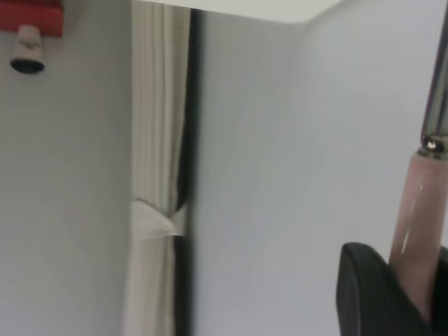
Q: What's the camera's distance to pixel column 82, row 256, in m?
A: Approx. 1.472m.
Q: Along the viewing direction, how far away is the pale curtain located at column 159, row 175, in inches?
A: Approx. 47.8in.
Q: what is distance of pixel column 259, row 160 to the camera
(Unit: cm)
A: Approx. 82.1cm.
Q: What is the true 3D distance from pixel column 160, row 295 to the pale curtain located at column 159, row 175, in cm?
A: Approx. 33.7cm.
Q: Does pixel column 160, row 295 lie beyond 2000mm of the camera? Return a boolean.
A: False
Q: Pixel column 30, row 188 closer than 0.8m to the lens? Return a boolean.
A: False
